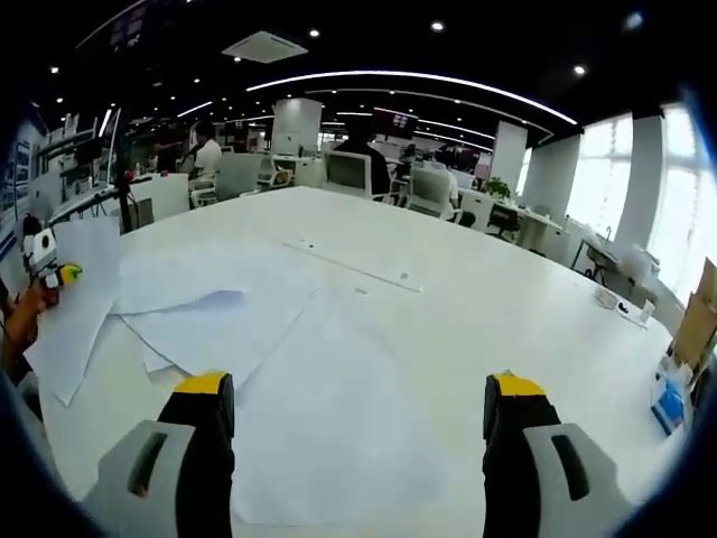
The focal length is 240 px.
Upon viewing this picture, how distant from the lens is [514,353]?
0.270 m

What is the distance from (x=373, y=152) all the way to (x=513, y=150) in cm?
450.8

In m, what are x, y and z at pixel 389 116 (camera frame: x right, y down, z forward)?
(0.373, -1.915, 2.415)

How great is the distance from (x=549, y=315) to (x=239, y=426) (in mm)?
546

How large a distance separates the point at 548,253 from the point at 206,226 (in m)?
3.376

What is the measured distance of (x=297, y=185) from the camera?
349.2 centimetres

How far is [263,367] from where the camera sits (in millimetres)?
213

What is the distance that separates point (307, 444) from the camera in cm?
15.1

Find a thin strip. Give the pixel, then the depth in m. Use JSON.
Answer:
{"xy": [353, 269], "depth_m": 0.422}

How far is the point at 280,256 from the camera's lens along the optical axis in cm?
42.9

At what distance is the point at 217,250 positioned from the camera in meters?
0.417

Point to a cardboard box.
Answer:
[700, 319]

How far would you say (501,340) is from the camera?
294 mm

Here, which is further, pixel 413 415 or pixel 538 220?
pixel 538 220

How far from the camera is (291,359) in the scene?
9.04 inches

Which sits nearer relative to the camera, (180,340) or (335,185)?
(180,340)

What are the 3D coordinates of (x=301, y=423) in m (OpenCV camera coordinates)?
(-0.049, 0.129, 0.168)

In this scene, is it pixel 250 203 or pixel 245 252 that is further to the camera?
pixel 250 203

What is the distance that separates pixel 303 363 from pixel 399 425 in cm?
11.5
